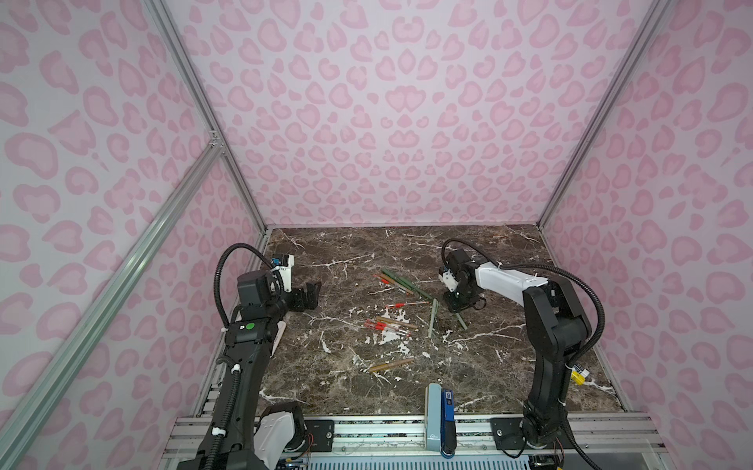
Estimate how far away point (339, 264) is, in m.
1.109
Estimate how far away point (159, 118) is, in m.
0.732
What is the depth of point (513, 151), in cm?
101.8
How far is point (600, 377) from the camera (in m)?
0.840
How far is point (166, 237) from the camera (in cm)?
70.4
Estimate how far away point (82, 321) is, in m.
0.534
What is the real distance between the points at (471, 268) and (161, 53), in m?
0.939
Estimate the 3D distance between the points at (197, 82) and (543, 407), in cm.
119.4
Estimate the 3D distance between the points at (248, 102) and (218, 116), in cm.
11.4
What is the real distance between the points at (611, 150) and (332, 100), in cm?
86.2
